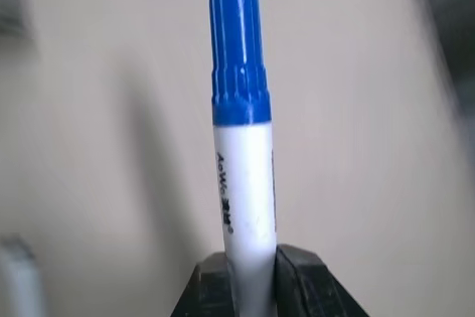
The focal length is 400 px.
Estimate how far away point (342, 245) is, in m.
0.137
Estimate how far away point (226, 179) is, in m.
0.089
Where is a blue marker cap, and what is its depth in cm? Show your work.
Pixel: (242, 96)
Opposite edges: (213, 50), (261, 49)
Span in pixels = √((261 - 213)² + (50 - 49)²) = 48 px
True span ≈ 1.1 cm
Depth = focal length · true span / span in pixels = 400 · 1.1 / 48 = 9.2 cm
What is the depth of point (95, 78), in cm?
13.6
